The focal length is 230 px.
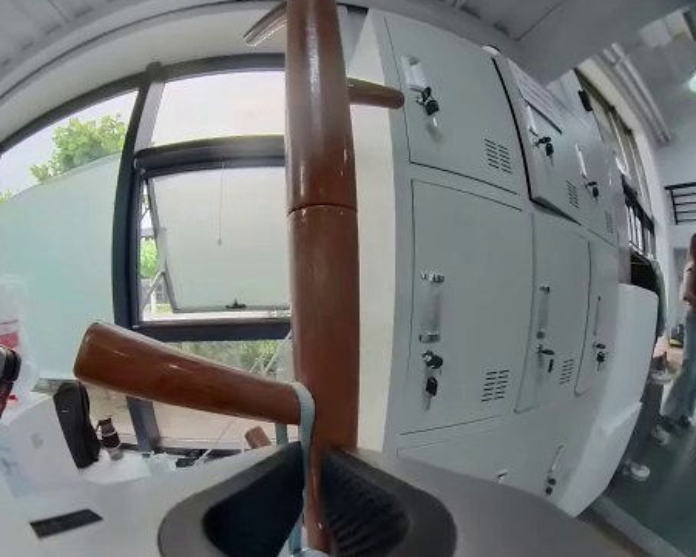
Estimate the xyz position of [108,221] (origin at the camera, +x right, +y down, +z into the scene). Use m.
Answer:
(-1.197, -0.370, 0.844)

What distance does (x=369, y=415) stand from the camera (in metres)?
0.409

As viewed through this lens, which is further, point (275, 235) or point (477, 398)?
point (275, 235)

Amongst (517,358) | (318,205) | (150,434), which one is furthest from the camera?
(150,434)

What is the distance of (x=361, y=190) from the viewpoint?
52.6 centimetres

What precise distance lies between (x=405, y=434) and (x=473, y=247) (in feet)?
1.127

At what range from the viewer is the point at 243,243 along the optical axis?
1203mm

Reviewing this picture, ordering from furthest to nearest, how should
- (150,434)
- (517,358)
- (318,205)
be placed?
(150,434), (517,358), (318,205)

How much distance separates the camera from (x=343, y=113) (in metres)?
0.125

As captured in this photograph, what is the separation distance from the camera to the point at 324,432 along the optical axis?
0.094 metres

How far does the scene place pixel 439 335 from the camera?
0.370 metres

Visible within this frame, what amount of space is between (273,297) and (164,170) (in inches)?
36.55

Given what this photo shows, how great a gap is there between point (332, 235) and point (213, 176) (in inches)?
50.19

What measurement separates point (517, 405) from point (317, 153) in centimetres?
60.3

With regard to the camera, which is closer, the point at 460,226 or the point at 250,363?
the point at 460,226

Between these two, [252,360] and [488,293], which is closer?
[488,293]

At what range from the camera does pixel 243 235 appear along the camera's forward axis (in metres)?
1.191

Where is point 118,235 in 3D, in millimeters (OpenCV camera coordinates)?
(-1068, -269, 809)

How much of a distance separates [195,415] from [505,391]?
142.4 cm

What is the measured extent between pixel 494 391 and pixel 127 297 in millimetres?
1416

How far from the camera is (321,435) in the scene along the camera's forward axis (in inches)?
3.69

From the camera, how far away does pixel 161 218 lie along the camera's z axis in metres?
1.047

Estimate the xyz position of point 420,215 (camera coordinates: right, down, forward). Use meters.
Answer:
(0.115, -0.102, 0.376)
